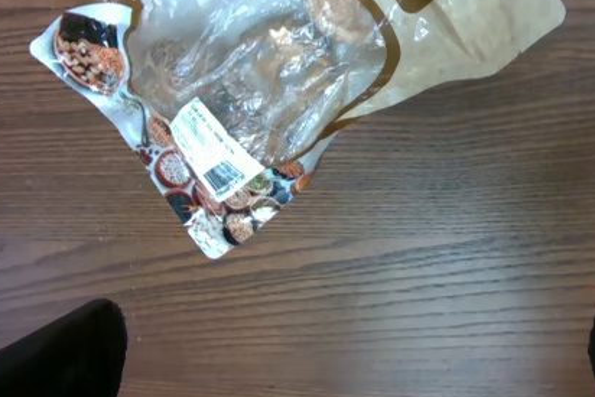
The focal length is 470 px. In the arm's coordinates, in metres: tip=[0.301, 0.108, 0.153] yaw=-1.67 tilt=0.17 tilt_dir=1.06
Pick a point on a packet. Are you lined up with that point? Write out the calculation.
Packet: pixel (288, 13)
Going straight down, the gripper lands at: (417, 114)
Error right in the image ~ -0.058 m
Error up in the image ~ 0.051 m
Image right, in the arm's axes = (cos(yaw), sin(yaw)) = (cos(-1.67), sin(-1.67)) = (-0.099, -0.995)
Image up, in the arm's axes = (-sin(yaw), cos(yaw)) = (0.995, -0.099)
Move = error right * image right + error up * image up = -0.058 * (-0.099, -0.995) + 0.051 * (0.995, -0.099) = (0.056, 0.053) m
Target = tip + move = (0.301, 0.108) + (0.056, 0.053) = (0.357, 0.161) m
Length of the move = sqrt(0.056**2 + 0.053**2) = 0.077 m
Lined up (within 0.02 m)? 0.077 >= 0.02, so no
